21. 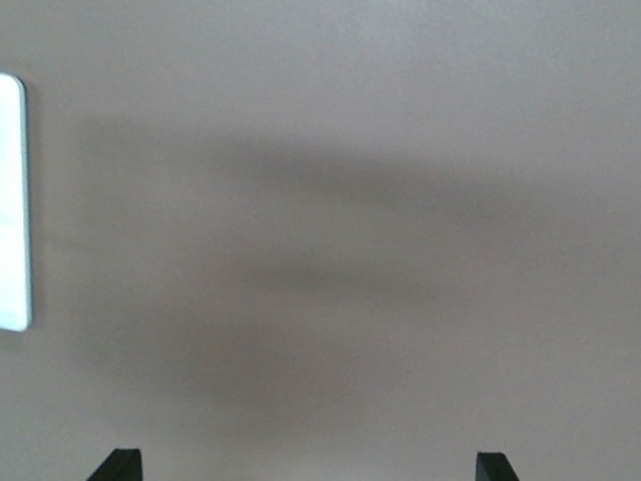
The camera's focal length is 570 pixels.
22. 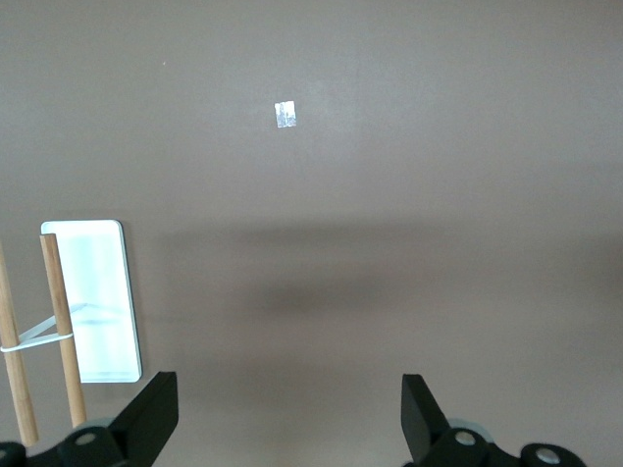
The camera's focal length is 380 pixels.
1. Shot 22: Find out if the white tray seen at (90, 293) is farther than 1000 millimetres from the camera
nope
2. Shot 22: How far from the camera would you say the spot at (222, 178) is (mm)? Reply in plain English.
About 498 millimetres.
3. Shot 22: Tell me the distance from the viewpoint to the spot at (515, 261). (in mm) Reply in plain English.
Estimated at 509 millimetres.
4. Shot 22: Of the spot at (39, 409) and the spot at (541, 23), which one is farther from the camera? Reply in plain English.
It's the spot at (39, 409).
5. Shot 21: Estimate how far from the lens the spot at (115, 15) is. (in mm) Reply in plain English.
466 millimetres.
